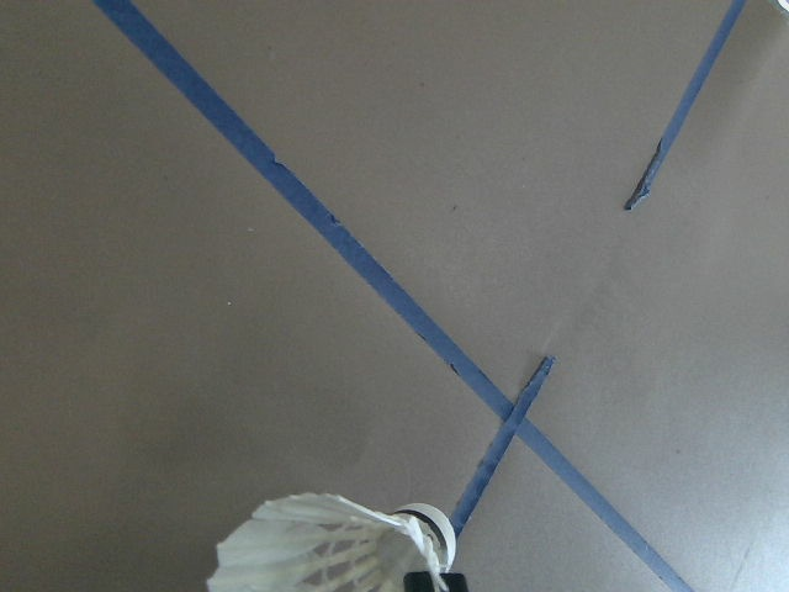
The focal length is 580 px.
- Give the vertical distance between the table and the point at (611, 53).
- 0.0 inches
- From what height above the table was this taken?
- 8.7 inches
